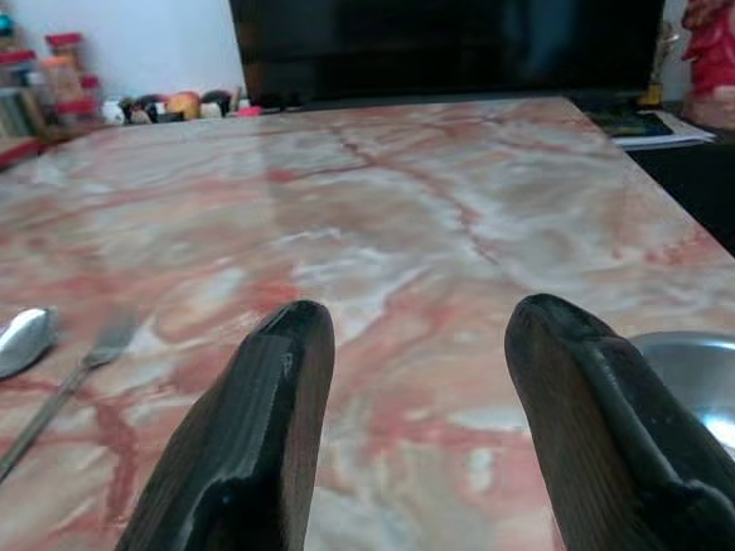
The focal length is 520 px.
Q: How far is pixel (x=483, y=473) from me, looking through this camera? Report lengths in cm.
A: approx. 22.1 cm
Q: distance pixel (x=138, y=247) and pixel (x=364, y=167)
Report lengths in cm.
A: approx. 26.1 cm
Q: From the camera, how far is pixel (x=537, y=175)? Report lengths in cm.
A: approx. 52.4 cm
Q: Report the depth value at pixel (x=320, y=401). Report lengths in cm.
A: approx. 9.2 cm
Q: Tell me the distance from the viewpoint to pixel (x=364, y=167). Report lengths in cm.
A: approx. 59.8 cm
Q: How far from pixel (x=483, y=473) is pixel (x=647, y=138)? Report lengths in cm.
A: approx. 100.3 cm
